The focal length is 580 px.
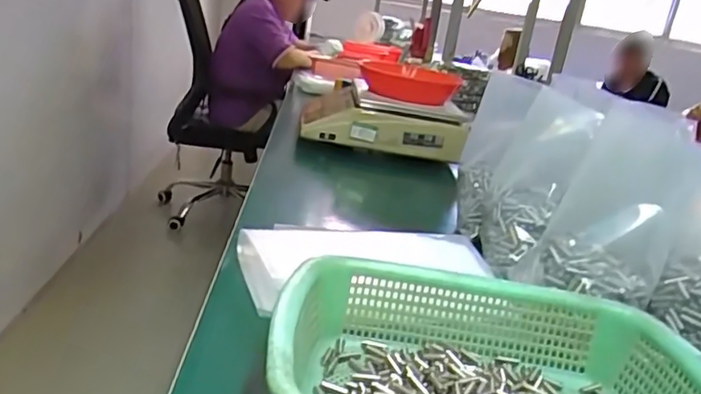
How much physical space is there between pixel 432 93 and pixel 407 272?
717mm

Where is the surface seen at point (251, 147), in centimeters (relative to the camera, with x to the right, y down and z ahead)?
(-45.8, -22.8, 268.6)

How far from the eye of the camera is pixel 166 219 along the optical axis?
274.9cm

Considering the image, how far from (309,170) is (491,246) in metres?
0.514

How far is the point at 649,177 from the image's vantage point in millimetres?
556

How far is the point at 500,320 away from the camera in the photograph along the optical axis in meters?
0.497

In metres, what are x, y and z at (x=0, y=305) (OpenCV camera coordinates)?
(-1.045, 0.325, 1.738)

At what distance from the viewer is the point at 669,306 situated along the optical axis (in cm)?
55.0

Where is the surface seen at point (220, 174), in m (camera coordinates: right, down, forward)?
(-0.628, -0.107, 2.814)

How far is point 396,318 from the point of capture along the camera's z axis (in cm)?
50.0

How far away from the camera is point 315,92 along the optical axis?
174.5cm

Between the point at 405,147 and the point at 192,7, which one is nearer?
the point at 405,147

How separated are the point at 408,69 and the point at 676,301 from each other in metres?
0.823

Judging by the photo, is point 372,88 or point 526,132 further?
point 372,88

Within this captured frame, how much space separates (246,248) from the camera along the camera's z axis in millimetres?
615

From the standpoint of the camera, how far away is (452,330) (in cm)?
49.9

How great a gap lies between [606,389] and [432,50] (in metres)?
1.873

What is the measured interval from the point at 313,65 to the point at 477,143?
1272 mm

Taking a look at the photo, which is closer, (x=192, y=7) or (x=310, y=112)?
(x=310, y=112)

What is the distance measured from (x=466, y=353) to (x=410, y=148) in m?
0.680

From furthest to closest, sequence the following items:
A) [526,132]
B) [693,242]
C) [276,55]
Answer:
[276,55] > [526,132] > [693,242]

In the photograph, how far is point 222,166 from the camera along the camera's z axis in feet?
9.112

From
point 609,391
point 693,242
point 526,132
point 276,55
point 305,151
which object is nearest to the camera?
point 609,391
